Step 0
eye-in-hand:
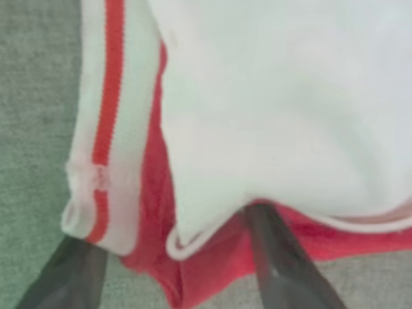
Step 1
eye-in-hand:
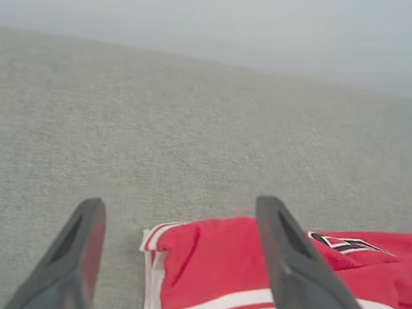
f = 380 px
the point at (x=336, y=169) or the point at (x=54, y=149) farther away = point at (x=336, y=169)
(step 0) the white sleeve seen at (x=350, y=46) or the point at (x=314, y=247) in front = white sleeve seen at (x=350, y=46)
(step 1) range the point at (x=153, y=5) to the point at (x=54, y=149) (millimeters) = 401
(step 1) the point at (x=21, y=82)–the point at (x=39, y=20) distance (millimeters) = 308
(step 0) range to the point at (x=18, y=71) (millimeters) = 75
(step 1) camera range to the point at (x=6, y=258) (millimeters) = 246
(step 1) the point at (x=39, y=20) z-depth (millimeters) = 620
